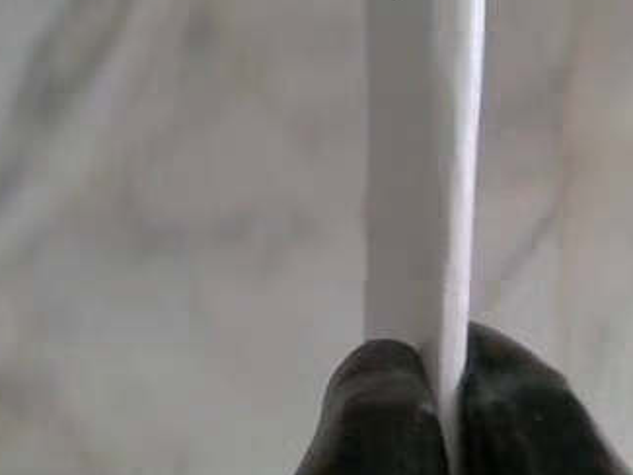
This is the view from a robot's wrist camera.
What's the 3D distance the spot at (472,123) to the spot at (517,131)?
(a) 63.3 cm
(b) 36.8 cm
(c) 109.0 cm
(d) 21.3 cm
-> a
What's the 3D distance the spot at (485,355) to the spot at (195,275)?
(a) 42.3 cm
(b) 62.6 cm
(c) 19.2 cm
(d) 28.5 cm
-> b
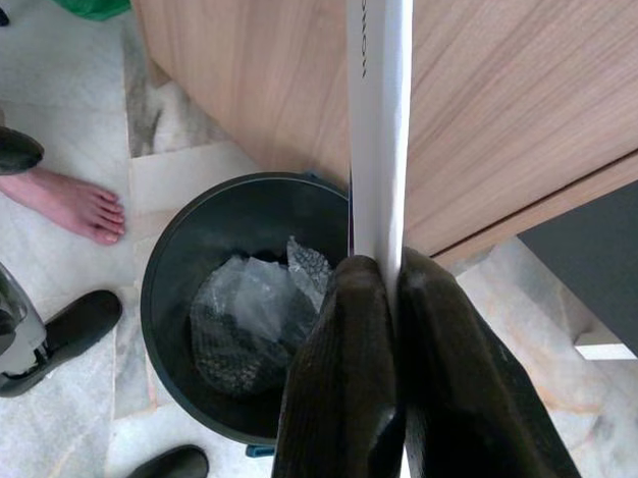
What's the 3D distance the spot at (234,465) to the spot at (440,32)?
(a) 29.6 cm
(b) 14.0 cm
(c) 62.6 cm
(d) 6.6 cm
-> c
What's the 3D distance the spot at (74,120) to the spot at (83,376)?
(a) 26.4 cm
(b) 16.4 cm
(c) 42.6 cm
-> c
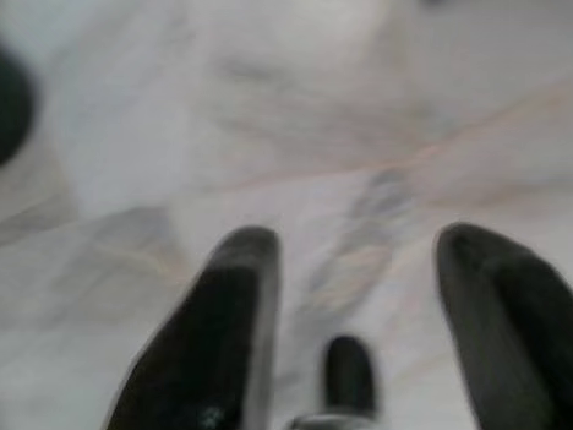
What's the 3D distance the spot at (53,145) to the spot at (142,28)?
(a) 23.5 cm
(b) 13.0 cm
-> a
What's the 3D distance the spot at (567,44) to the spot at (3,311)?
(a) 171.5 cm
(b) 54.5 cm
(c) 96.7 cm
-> c
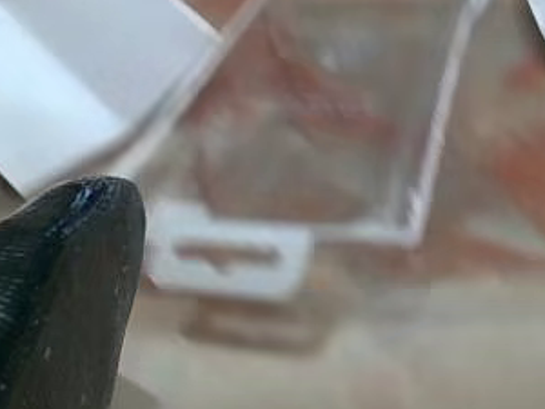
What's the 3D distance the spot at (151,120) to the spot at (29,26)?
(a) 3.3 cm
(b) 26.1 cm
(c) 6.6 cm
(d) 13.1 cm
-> c
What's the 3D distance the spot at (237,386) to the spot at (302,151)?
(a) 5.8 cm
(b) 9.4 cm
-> b
